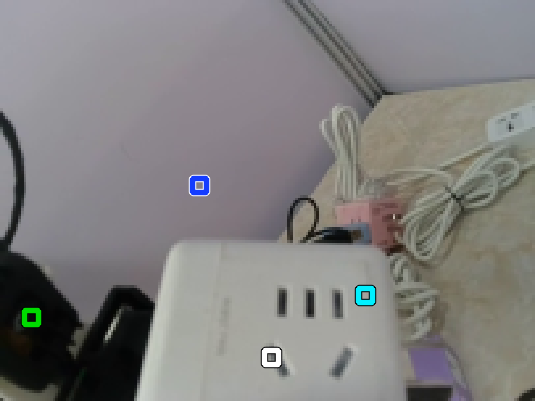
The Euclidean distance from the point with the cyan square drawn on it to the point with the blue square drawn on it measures 64.7 cm.
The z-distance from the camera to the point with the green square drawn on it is 13.0 cm.
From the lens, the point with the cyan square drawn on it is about 9.2 cm away.
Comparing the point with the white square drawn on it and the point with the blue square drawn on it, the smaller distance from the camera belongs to the point with the white square drawn on it.
